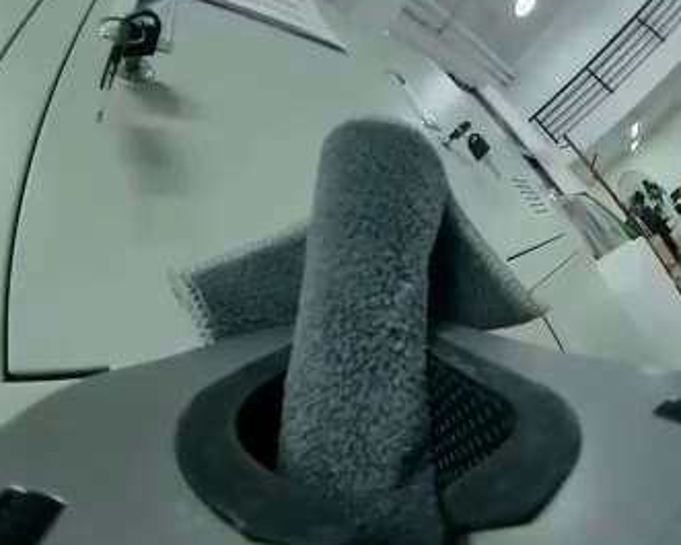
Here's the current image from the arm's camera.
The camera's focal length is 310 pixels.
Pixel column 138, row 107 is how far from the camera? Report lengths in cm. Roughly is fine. 11 cm from the camera.
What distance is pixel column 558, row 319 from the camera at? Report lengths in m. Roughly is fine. Around 0.24 m.
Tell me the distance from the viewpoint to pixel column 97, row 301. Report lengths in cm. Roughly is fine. I'd say 8 cm.
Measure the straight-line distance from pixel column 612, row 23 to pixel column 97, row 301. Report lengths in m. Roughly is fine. ~6.58 m
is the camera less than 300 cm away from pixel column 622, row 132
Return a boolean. False
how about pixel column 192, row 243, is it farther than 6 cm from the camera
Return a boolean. True
